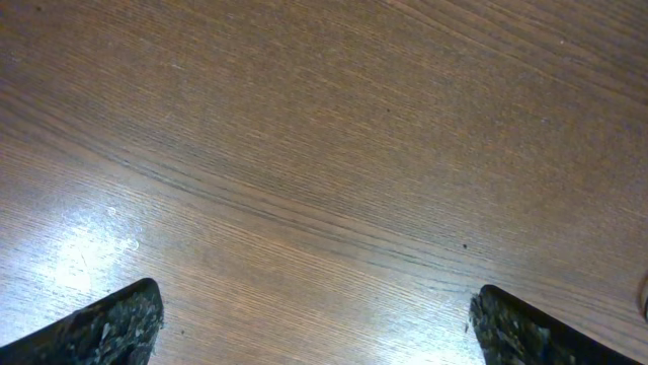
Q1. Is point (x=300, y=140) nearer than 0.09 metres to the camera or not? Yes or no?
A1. no

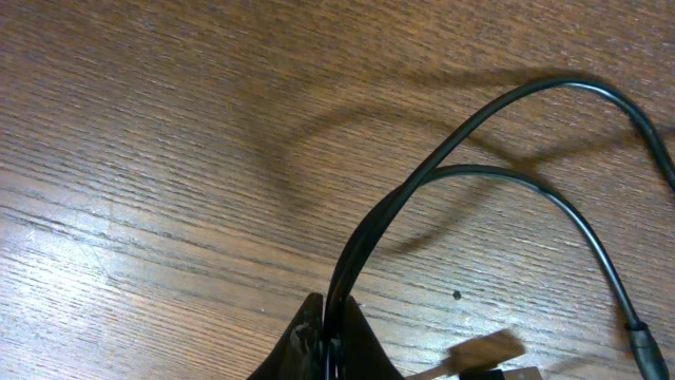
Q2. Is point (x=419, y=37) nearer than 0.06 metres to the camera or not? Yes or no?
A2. no

